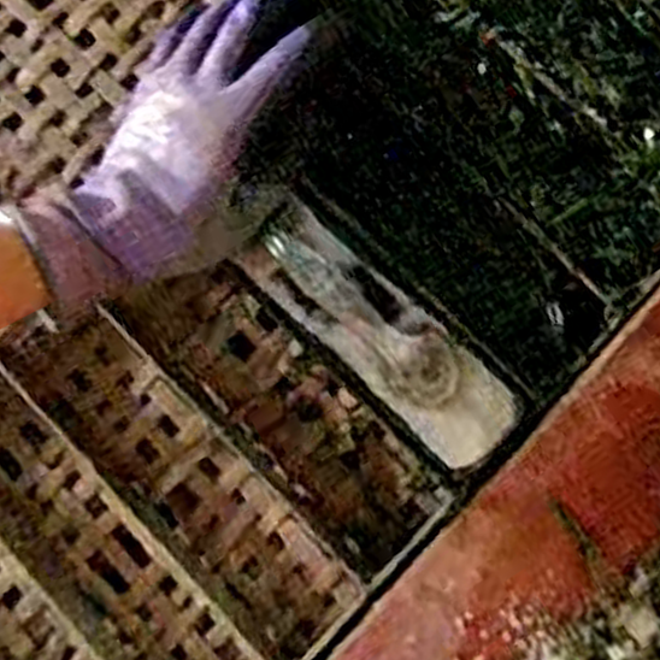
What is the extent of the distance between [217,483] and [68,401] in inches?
3.63

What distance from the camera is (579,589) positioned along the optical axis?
0.436 meters

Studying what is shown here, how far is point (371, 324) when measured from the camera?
1.509ft

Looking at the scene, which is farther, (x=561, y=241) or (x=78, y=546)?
(x=78, y=546)

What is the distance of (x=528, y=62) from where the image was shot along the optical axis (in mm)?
447

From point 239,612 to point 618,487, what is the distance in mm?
204

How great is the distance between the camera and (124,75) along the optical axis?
526mm

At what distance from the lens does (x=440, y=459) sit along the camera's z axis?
1.481ft

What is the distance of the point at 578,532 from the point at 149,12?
1.156 ft

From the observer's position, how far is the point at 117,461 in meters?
0.531

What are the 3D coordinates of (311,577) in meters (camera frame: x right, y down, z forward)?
(-0.007, 0.121, 0.501)

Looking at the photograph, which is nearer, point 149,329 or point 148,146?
point 148,146

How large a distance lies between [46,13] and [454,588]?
0.376 metres

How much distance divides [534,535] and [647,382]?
0.087 meters

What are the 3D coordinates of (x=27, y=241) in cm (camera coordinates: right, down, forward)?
(-13.7, -4.3, 45.4)

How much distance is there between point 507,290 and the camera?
45.4 cm

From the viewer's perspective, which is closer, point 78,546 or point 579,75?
point 579,75

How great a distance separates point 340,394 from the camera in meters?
0.503

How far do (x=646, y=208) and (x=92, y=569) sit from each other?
34.1cm

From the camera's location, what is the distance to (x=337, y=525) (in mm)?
498

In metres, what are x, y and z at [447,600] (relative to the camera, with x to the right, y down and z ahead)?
(0.055, 0.121, 0.451)
